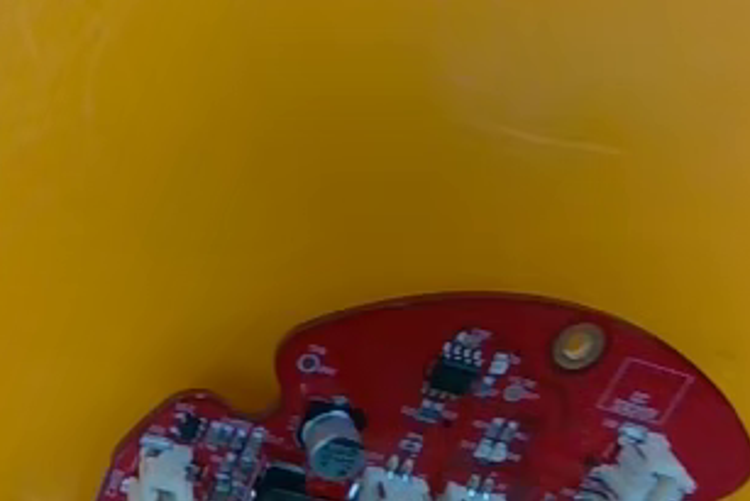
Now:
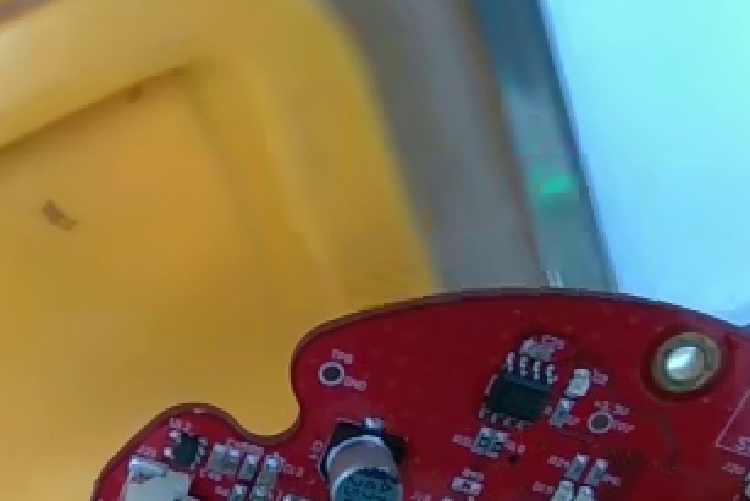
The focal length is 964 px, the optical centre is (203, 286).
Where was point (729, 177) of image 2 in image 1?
out of view
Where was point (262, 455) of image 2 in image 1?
moved
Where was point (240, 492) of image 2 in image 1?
moved
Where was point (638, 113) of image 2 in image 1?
out of view
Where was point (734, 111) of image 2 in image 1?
out of view
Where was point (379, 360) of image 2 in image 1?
moved
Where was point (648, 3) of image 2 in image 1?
out of view
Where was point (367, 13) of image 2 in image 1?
out of view
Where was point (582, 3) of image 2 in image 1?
out of view
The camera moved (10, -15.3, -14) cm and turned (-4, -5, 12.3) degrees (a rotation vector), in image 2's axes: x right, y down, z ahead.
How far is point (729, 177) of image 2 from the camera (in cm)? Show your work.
Match in image 1: out of view, so can't triangulate
Depth by eye: about 22.4 cm
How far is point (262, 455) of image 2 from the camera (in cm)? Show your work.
Match in image 1: it moved, so can't triangulate
Depth by eye: about 9.8 cm
